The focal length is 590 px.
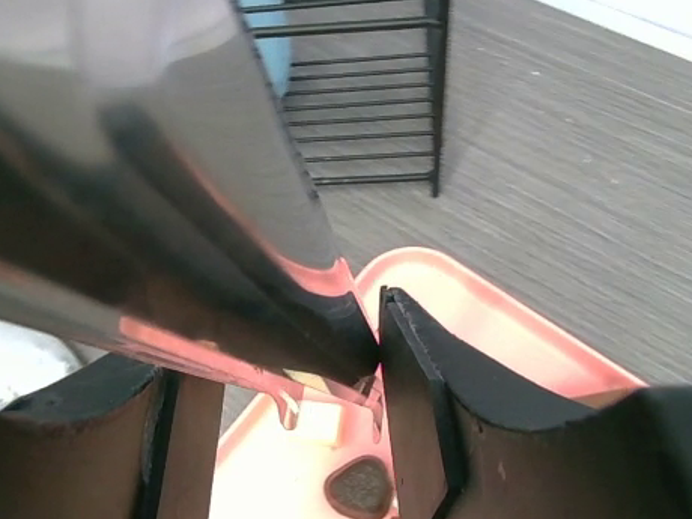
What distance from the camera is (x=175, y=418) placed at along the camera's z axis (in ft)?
0.293

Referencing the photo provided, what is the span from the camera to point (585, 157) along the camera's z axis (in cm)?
37.1

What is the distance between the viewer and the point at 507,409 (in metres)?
0.074

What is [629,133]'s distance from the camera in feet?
1.230

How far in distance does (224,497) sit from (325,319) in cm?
23.5

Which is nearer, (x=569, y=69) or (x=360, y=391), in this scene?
(x=360, y=391)

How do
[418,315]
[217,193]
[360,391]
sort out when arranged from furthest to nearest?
[360,391]
[418,315]
[217,193]

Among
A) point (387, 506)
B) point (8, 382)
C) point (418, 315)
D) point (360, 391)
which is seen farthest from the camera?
point (8, 382)

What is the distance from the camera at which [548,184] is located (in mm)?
365

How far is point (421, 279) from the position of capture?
0.343 metres

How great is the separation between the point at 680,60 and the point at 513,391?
15.72 inches

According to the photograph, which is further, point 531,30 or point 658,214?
point 531,30

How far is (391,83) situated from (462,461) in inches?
14.37

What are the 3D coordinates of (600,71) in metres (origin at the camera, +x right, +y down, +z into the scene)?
(0.171, -0.127, 0.398)

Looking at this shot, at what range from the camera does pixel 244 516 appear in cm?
29.9

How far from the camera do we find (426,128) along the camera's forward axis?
0.388m

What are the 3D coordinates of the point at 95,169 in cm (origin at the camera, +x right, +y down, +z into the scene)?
(-2.2, -0.8, 5.0)

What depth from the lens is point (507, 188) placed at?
36.6 cm

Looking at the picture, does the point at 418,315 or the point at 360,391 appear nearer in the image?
the point at 418,315

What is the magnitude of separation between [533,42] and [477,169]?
0.114 m

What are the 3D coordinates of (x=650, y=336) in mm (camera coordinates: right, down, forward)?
(161, 40, 321)

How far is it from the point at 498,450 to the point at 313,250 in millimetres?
45

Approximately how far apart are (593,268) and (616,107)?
118 mm
